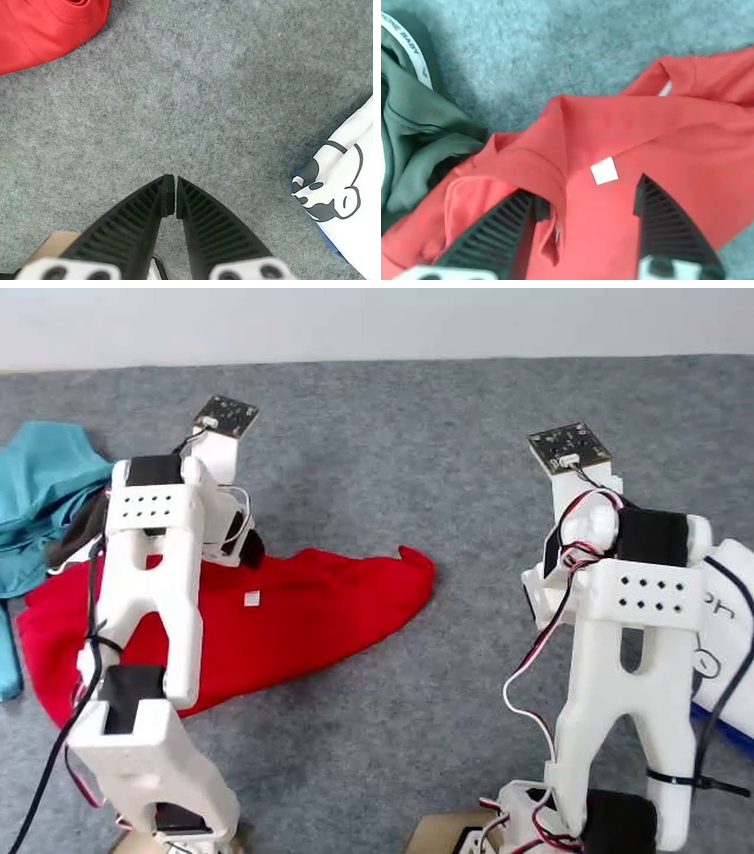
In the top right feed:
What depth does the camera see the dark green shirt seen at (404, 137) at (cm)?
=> 16.3 cm
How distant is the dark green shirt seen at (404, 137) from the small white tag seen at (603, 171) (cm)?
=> 11.9 cm
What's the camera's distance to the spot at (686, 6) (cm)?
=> 17.1 cm
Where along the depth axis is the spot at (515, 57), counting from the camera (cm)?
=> 18.5 cm
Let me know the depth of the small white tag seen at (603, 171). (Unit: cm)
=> 17.1 cm
